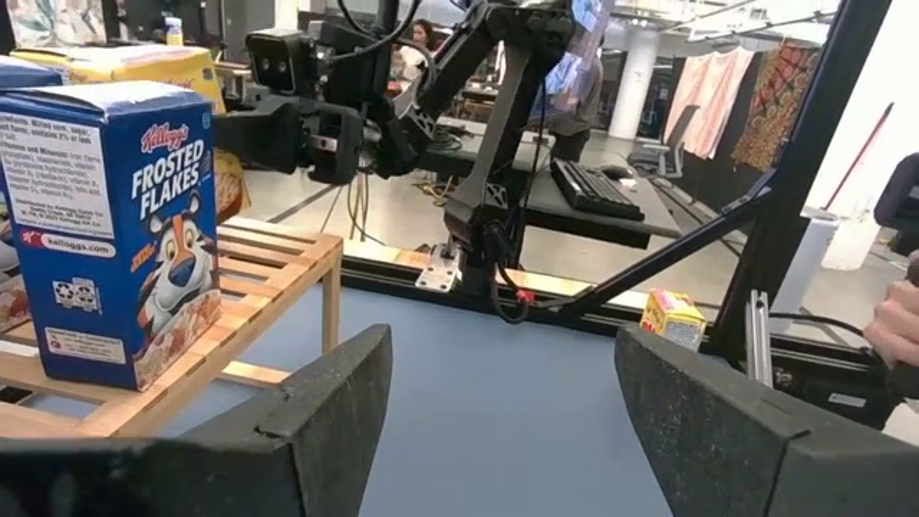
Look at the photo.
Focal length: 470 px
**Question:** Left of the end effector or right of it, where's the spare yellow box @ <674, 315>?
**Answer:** Going by the photo, right.

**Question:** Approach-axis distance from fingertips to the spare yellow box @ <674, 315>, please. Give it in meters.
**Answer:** 0.33 meters in the pointing direction.

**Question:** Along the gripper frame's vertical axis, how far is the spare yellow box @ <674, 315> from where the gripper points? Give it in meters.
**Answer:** Go 0.16 meters down.

